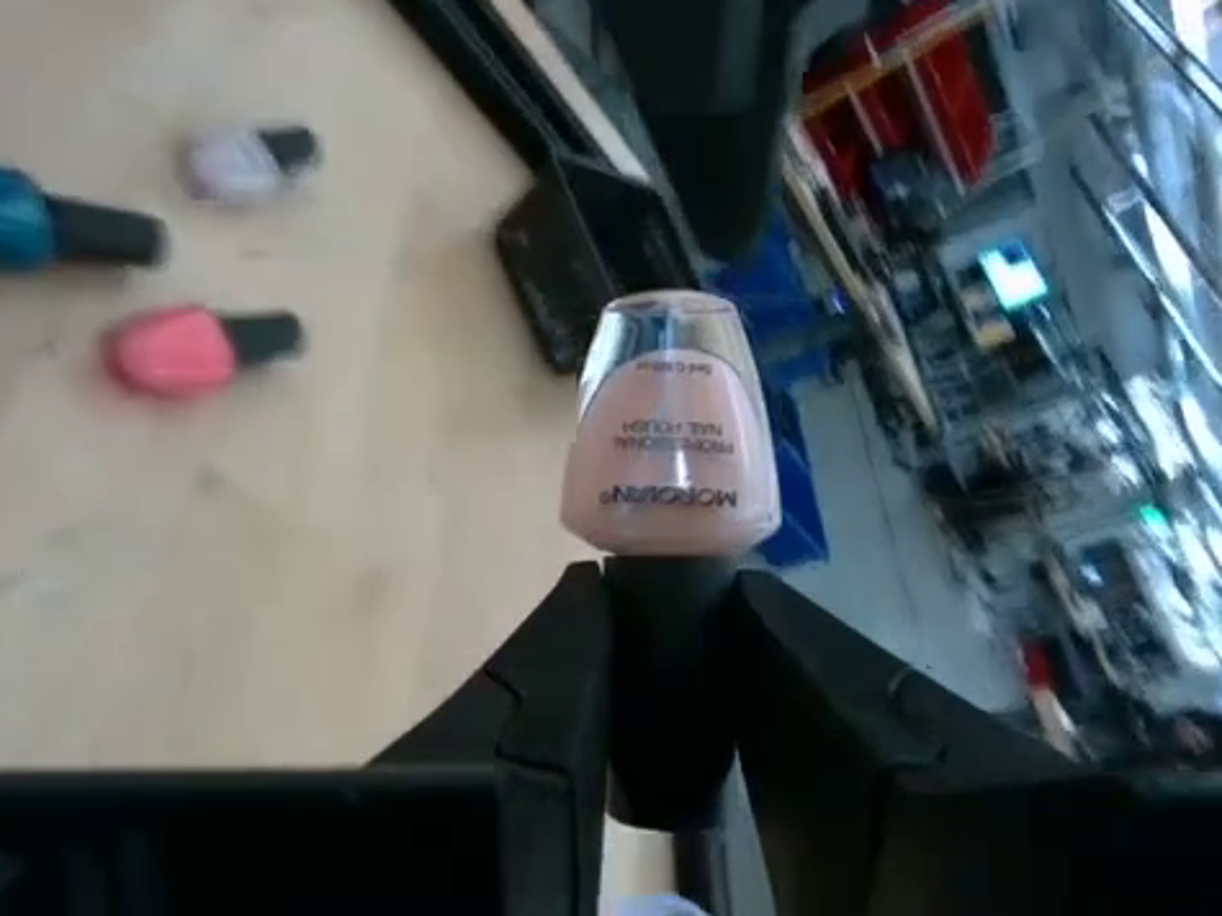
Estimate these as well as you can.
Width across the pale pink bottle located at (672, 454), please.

The span of the pale pink bottle located at (672, 454) from edge to edge is 0.023 meters.

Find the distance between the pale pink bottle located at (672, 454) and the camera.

The camera sees the pale pink bottle located at (672, 454) at a depth of 0.095 meters.

